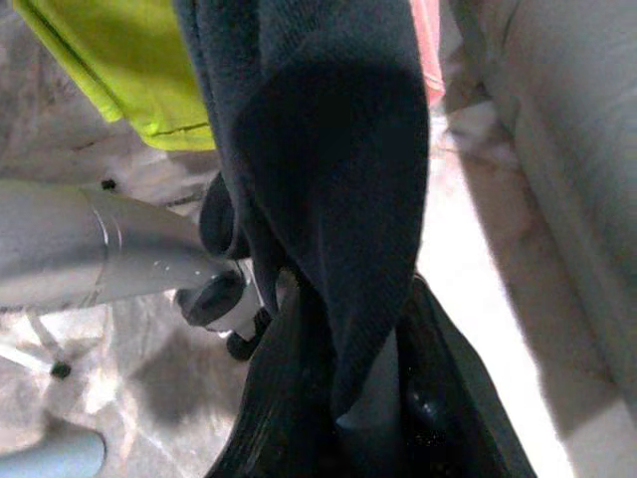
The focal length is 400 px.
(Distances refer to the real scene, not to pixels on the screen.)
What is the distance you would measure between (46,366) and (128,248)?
0.793 meters

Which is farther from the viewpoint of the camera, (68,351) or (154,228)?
(68,351)

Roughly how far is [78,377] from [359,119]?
1.028 metres

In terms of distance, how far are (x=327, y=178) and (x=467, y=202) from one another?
2.606ft

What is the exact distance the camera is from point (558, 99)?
0.441m

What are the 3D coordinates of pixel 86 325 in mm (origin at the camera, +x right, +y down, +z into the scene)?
(-533, 205, 927)

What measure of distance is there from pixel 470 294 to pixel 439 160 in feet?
0.966

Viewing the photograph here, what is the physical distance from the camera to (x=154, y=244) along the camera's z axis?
35.4 centimetres

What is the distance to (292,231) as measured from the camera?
71 millimetres

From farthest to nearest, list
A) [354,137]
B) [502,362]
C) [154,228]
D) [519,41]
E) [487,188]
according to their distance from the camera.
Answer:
[487,188]
[502,362]
[519,41]
[154,228]
[354,137]

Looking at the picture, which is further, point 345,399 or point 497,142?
point 497,142

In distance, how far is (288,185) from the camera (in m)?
0.066

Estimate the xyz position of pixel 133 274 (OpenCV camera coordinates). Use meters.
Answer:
(-0.155, 0.032, 0.341)

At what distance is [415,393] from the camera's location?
62mm

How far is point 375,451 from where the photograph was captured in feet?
0.206

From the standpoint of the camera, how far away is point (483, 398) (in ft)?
0.192

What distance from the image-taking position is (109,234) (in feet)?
1.023

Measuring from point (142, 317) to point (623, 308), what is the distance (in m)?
0.854

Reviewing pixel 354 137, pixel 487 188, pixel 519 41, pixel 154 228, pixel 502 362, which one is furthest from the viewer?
pixel 487 188

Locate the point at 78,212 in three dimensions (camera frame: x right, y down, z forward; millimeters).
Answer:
(-178, -18, 299)

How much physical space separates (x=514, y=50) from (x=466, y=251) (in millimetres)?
357

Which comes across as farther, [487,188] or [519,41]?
[487,188]

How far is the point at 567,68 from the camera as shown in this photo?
16.96 inches
